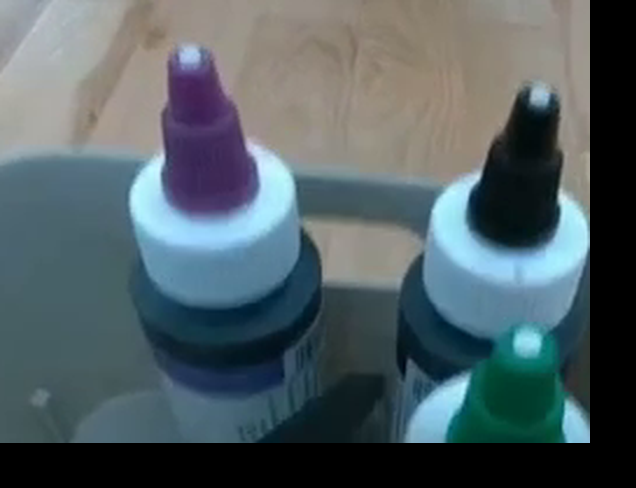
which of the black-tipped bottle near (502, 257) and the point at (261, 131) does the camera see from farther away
The point at (261, 131)
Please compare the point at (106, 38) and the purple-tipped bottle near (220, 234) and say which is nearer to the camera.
The purple-tipped bottle near (220, 234)
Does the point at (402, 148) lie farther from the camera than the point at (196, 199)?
Yes
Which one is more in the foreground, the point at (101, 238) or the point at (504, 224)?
The point at (504, 224)
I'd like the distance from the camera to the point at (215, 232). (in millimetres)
123mm
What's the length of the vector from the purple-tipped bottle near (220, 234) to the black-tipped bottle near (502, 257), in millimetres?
44mm
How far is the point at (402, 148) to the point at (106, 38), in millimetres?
143mm
